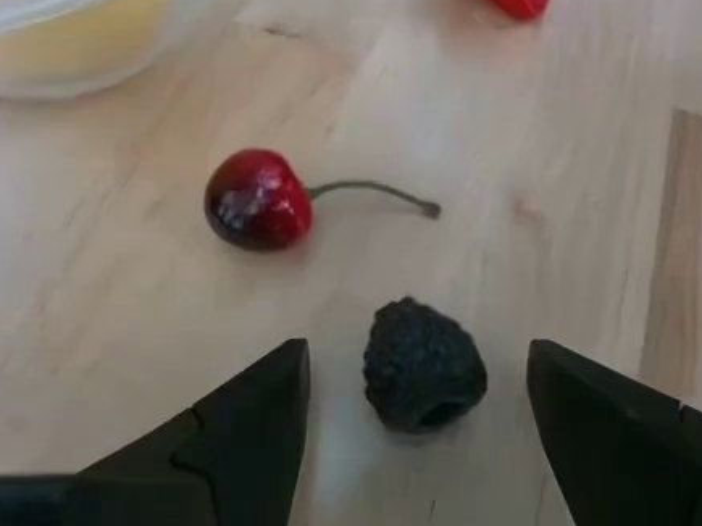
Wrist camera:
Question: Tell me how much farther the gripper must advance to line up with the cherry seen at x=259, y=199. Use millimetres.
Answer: 15

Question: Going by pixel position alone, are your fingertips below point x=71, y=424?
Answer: no

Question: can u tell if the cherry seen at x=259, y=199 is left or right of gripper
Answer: left

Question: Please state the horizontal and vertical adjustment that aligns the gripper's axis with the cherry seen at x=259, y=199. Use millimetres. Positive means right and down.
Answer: -37, -31

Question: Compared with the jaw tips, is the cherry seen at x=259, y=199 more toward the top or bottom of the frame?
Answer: top

